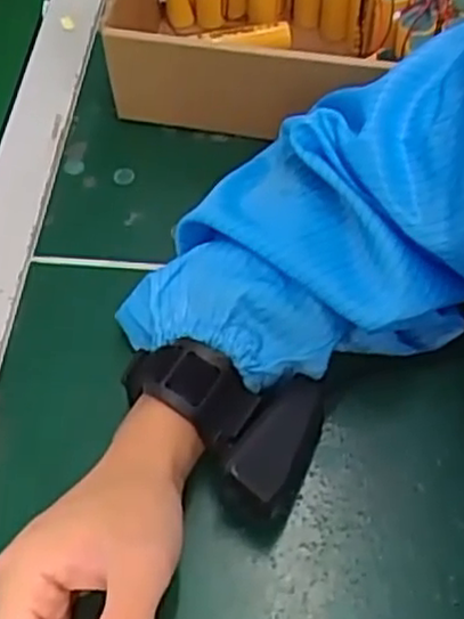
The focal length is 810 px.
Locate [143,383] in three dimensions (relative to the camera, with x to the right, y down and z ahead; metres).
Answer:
(-0.043, 0.036, 0.386)

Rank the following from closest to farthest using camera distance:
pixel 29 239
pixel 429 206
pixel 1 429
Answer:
pixel 429 206 → pixel 1 429 → pixel 29 239

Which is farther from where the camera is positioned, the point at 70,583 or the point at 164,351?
the point at 164,351

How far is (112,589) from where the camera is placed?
11.91 inches

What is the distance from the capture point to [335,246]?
397 millimetres

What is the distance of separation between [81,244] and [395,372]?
0.20 m

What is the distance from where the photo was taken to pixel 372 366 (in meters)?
0.44

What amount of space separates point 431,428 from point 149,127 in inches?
10.59

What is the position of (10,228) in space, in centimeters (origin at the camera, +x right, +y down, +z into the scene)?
(-13.5, -5.0, 48.9)

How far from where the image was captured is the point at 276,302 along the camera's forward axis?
0.39 m

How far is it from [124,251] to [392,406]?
18.1cm

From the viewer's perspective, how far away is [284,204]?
40.8cm

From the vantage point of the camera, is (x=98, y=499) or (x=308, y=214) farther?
(x=308, y=214)

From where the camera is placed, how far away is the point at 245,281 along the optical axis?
392 millimetres

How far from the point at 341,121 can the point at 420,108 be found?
4.1 cm

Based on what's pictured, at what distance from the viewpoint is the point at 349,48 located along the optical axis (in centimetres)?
58.3

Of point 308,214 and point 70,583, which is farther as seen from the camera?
point 308,214

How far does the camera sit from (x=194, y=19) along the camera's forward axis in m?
0.58

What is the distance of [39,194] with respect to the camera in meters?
0.51

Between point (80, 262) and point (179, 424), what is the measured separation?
0.16m

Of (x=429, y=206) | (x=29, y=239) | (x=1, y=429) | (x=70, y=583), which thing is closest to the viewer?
(x=70, y=583)

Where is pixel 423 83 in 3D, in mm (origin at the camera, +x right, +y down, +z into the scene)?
(93, -110, 394)

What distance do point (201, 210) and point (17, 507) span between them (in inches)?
6.92
